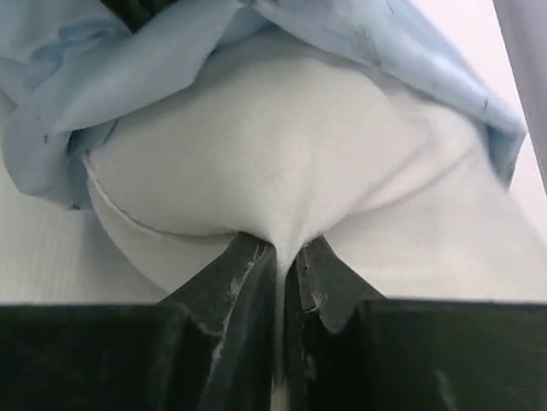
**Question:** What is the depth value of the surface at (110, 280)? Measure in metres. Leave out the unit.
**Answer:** 0.337

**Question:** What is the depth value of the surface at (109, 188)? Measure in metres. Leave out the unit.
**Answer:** 0.165

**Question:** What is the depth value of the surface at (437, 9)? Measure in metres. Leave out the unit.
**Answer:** 0.567

